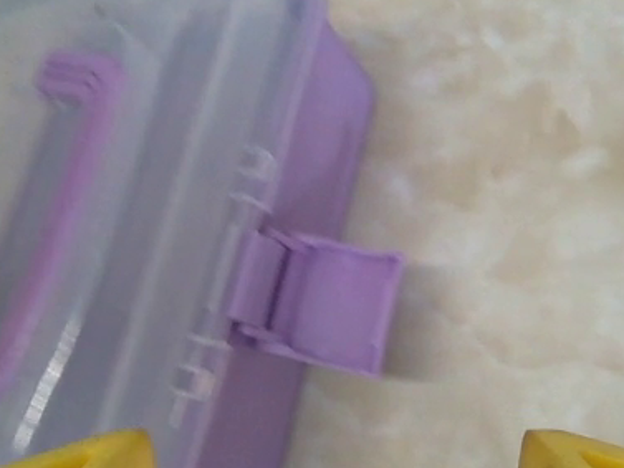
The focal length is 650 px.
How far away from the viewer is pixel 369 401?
27.0 centimetres

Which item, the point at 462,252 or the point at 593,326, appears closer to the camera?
the point at 593,326

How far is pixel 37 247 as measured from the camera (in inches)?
8.58

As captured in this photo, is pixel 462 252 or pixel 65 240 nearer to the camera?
pixel 65 240

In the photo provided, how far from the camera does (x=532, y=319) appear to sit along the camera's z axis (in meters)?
0.25

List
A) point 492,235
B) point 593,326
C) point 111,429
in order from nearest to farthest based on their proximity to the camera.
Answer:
1. point 111,429
2. point 593,326
3. point 492,235

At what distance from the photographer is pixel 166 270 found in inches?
8.66

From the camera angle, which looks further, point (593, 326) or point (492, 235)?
point (492, 235)

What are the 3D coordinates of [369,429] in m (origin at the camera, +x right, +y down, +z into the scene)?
(0.024, 0.079, 0.266)

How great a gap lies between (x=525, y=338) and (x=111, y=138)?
0.17 m

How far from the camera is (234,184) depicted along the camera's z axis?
23.5cm

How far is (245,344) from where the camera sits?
244mm

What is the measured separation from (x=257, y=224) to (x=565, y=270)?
4.68 inches

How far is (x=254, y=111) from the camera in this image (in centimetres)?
24.4

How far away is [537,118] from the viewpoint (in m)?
0.27

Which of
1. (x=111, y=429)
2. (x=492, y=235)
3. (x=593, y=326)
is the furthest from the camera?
(x=492, y=235)

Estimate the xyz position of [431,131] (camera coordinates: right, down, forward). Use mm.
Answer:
(55, -47, 298)

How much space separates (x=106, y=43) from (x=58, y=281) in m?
0.09

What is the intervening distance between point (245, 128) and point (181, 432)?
109mm

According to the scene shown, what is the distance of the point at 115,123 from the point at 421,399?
0.16m

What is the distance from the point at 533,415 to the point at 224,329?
11.6cm

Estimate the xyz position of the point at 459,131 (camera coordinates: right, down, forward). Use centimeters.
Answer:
(6.7, -4.6, 29.1)

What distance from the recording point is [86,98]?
231 millimetres
